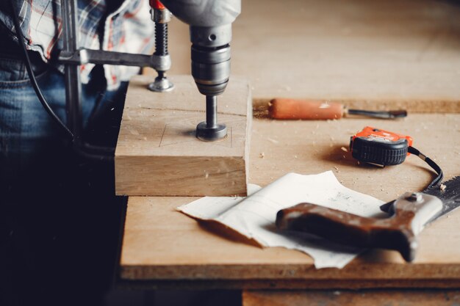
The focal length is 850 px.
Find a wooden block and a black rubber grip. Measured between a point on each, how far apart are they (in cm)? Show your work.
Wooden block: at (175, 141), depth ≈ 106.0 cm
Black rubber grip: at (379, 150), depth ≈ 109.1 cm
Gap across the image ≈ 25.8 cm
Depth gap = 109.1 − 106.0 = 3.1 cm
Total distance = √(gap across the image² + depth gap²) = √(25.8² + 3.1²) = 26.0 cm
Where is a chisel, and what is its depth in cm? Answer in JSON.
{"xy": [321, 110], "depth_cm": 123.4}
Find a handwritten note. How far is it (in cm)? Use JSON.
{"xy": [282, 197], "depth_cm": 101.3}
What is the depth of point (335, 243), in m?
0.949
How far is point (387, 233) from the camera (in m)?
0.912
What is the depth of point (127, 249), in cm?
94.5
